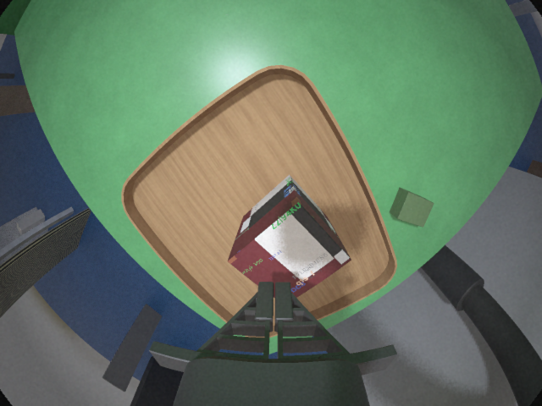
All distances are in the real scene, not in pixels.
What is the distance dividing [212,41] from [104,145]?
0.177 m

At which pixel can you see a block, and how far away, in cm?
(411,207), 18.7 cm

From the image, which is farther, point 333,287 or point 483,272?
point 483,272

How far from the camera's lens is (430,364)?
0.878 ft

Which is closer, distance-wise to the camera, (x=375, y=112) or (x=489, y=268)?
(x=375, y=112)

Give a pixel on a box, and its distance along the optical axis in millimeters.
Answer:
(287, 241), 128 millimeters

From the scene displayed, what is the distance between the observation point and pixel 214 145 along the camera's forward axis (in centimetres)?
18.7

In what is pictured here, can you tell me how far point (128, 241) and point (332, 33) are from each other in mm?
351

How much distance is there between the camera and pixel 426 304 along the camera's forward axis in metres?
0.406

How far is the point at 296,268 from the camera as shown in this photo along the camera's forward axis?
135 mm

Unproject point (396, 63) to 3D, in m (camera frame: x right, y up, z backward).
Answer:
(0.135, 0.150, -0.154)

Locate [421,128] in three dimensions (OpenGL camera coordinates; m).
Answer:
(0.169, 0.084, -0.176)

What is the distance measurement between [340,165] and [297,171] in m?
0.044

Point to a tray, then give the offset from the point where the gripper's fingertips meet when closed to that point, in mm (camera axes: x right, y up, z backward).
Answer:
(239,172), offset (-33, 77, -90)

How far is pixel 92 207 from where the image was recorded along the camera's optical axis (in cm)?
21.7

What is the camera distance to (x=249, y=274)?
0.452ft

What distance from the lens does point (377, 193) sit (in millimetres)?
204

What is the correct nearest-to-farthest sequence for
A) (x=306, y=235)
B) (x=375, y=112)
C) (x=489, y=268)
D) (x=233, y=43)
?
(x=306, y=235), (x=233, y=43), (x=375, y=112), (x=489, y=268)

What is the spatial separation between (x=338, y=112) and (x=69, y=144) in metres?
0.356

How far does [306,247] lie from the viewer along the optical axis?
12.9 centimetres
